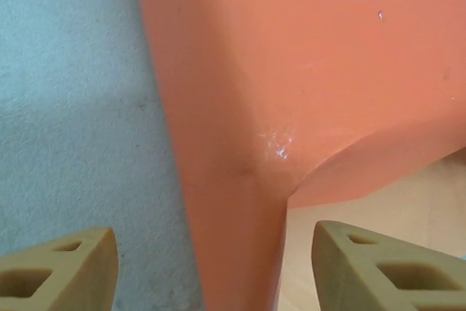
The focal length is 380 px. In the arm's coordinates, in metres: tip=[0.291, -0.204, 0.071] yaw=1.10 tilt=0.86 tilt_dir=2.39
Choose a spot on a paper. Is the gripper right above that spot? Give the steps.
Paper: at (241, 260)
Spot straight below the gripper: (166, 241)
Offset right in the image ≈ 0.013 m
Offset up in the image ≈ -0.006 m
Image right, in the arm's axes = (cos(yaw), sin(yaw)) = (cos(1.10), sin(1.10)) = (0.454, 0.891)
Image up, in the arm's axes = (-sin(yaw), cos(yaw)) = (-0.891, 0.454)
Move = offset right × image right + offset up × image up = 0.013 × (0.454, 0.891) + (-0.006) × (-0.891, 0.454) = (0.011, 0.009) m
Target = tip + move = (0.291, -0.204) + (0.011, 0.009) = (0.302, -0.195) m
Distance to move = √(0.011² + 0.009²) = 0.014 m
Lined up (within 0.02 m)? 0.014 < 0.02, so yes
